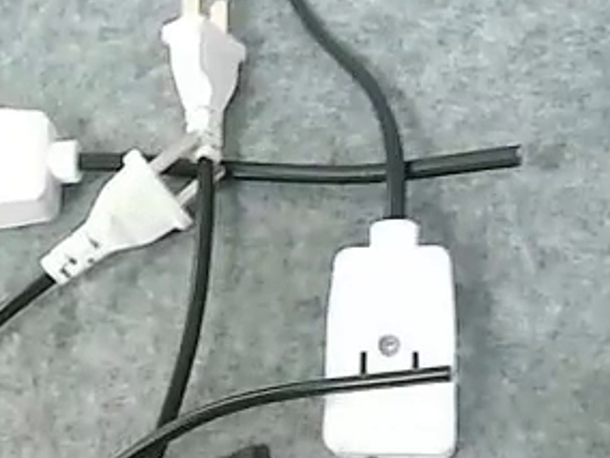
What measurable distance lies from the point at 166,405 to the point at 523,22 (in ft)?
0.465

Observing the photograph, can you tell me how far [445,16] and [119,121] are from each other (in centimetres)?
9.9

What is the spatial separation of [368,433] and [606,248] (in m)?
0.077

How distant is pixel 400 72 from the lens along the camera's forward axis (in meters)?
0.273

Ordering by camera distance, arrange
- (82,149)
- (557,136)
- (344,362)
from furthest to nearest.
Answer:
(82,149), (557,136), (344,362)

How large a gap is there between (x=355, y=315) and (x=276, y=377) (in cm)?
3.4

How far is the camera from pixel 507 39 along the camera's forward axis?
0.269 m

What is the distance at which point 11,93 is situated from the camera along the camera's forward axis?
0.999ft

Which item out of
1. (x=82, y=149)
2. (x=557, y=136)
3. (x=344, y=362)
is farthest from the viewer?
(x=82, y=149)

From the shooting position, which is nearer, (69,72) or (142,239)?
(142,239)

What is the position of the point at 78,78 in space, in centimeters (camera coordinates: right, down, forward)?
(-6.8, -4.5, 30.0)

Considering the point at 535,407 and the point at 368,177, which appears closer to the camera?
the point at 535,407

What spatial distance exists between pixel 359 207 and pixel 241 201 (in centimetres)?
3.4

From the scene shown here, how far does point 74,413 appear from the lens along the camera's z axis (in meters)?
0.256

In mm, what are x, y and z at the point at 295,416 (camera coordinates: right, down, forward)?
(-2, 47, 241)

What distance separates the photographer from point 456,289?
0.797ft

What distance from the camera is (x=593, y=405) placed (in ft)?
0.733

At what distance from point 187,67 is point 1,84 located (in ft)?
0.231

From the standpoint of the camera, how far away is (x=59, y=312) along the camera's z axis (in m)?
0.269

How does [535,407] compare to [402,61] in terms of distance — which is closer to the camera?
[535,407]

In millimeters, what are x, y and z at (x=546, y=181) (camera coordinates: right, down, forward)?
(63, -12, 249)

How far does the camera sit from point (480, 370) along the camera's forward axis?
0.766ft

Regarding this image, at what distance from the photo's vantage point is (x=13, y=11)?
1.042 feet
